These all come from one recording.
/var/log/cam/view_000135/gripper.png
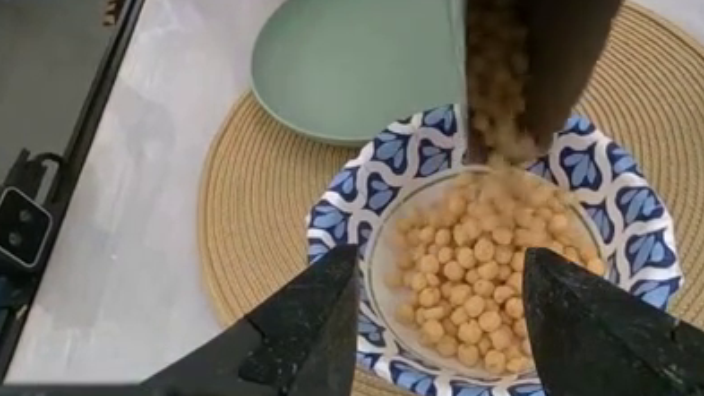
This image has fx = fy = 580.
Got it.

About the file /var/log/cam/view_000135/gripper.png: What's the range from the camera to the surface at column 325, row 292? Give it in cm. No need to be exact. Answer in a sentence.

The camera is 8 centimetres from the surface at column 325, row 292.

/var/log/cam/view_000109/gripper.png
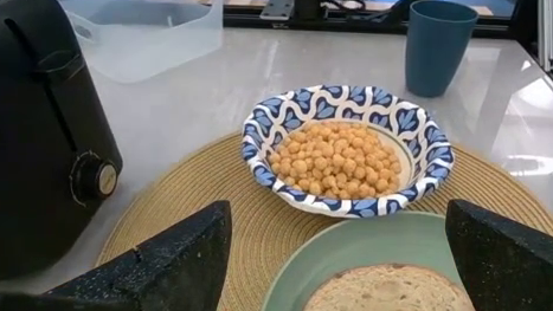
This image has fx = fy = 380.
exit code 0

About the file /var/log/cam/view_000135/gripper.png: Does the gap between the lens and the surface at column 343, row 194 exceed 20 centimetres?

Yep

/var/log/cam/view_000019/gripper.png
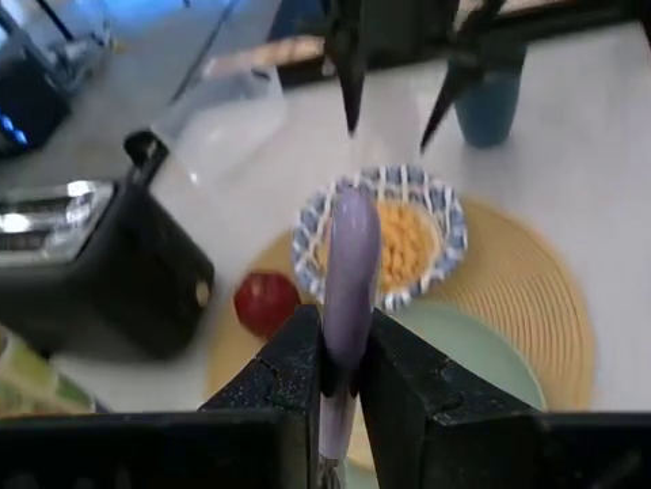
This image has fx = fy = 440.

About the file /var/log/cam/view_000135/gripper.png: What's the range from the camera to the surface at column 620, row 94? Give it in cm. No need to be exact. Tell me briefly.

About 39 centimetres.

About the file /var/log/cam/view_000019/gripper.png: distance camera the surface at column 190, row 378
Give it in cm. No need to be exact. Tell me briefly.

Looks like 47 centimetres.

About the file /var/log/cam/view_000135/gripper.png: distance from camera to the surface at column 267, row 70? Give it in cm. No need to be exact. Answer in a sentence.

It's roughly 47 centimetres from the lens.

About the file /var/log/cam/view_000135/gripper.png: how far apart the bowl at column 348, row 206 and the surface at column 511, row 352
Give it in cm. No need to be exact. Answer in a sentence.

It's about 12 centimetres.

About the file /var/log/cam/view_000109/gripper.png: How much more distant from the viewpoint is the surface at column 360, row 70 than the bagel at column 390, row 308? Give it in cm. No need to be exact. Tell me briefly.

32 centimetres behind.

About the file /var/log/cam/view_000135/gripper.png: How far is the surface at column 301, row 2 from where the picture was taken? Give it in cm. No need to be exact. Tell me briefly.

51 centimetres.

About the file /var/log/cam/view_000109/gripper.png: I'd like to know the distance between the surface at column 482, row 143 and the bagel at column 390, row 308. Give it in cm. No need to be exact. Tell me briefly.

Roughly 26 centimetres.

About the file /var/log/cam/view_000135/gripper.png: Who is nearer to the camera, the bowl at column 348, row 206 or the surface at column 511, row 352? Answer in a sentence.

The surface at column 511, row 352 is nearer the lens.

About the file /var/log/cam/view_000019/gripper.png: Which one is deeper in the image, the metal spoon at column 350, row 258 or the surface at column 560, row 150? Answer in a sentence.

The surface at column 560, row 150 is further.

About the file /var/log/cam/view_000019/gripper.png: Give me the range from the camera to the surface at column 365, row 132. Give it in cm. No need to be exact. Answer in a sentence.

The depth is 64 centimetres.

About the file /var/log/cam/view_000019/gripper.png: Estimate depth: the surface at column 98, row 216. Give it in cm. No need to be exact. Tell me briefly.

Depth: 39 centimetres.

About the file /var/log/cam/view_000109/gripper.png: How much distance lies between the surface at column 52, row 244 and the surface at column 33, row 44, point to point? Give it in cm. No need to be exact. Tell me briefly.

About 14 centimetres apart.

